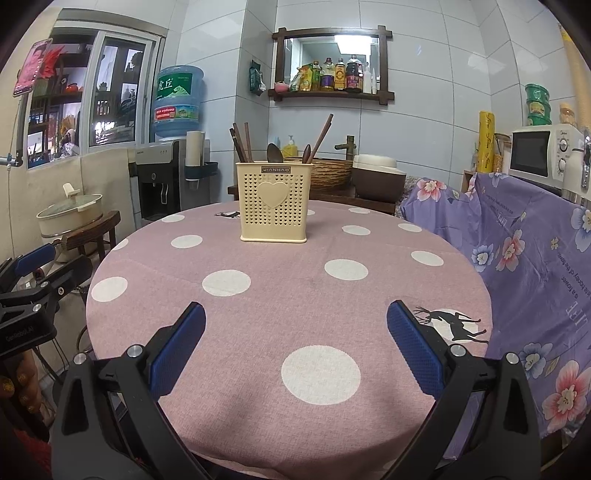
For the log: distance between the spot at pixel (x=433, y=336) and the spot at pixel (x=363, y=403)? Use cm.
Answer: 11.7 cm
The spot at pixel (x=294, y=83): less than 230 cm from camera? (Y/N)
Answer: Y
Please report the distance between the lens and the spot at pixel (x=211, y=364). Use cm.
Answer: 17.6 cm
What depth would a depth sensor at the camera report for the spot at pixel (x=433, y=336)? Use cm.
Answer: 7.4 cm
which is deeper the spot at pixel (x=114, y=218) or the spot at pixel (x=417, y=390)
Answer: the spot at pixel (x=114, y=218)
What depth would a depth sensor at the camera report for the spot at pixel (x=363, y=403)? Use cm.
Answer: 14.4 cm
The spot at pixel (x=294, y=83) and the spot at pixel (x=114, y=218): distance? Use cm.
Answer: 118.7 cm
